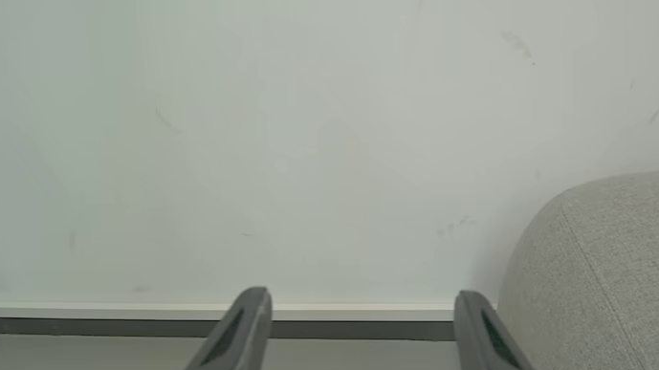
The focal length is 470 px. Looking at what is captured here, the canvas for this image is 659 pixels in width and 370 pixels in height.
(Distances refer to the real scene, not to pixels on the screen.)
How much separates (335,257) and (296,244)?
0.06 meters

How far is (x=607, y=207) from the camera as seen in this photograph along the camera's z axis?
0.37 m

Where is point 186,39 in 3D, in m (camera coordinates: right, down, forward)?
(-0.163, -0.162, 0.579)

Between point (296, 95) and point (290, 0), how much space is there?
99 millimetres

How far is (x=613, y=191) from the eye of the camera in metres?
0.39

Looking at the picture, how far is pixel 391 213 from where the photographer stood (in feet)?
2.06

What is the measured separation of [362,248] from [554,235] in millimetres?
313

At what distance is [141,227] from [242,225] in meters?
0.15

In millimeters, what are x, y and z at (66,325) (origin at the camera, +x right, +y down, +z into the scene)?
(-465, 246, 812)

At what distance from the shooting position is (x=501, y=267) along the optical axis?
636 millimetres

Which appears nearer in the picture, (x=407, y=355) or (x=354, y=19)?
(x=354, y=19)

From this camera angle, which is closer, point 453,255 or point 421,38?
point 421,38

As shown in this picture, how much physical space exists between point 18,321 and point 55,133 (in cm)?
40.1

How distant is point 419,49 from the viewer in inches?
21.20

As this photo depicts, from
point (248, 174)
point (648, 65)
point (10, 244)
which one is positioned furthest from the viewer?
point (10, 244)

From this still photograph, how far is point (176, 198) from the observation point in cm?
67.3

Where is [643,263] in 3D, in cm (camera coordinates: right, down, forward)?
(21.4, 5.1, 29.6)

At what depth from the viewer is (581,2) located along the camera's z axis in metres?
0.49

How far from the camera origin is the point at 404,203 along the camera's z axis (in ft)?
2.03

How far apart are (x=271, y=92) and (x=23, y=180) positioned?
1.310 ft

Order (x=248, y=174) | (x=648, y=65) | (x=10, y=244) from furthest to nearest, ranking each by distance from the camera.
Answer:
1. (x=10, y=244)
2. (x=248, y=174)
3. (x=648, y=65)

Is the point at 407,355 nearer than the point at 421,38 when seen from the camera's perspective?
No

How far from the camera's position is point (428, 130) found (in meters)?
0.57
